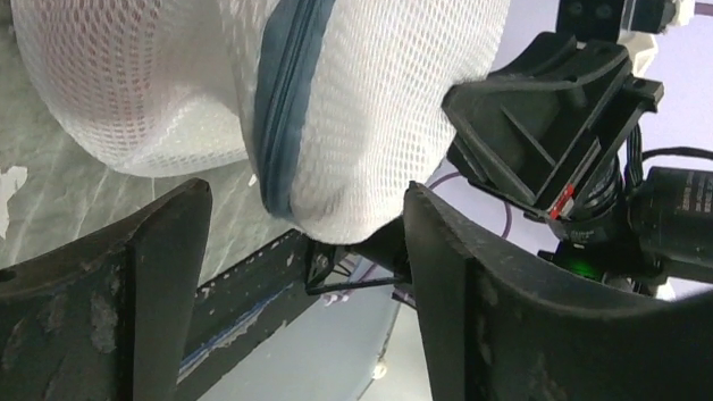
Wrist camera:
The dark blue-grey zip at pixel (301, 11) — depth? A rough figure will do. about 12 centimeters
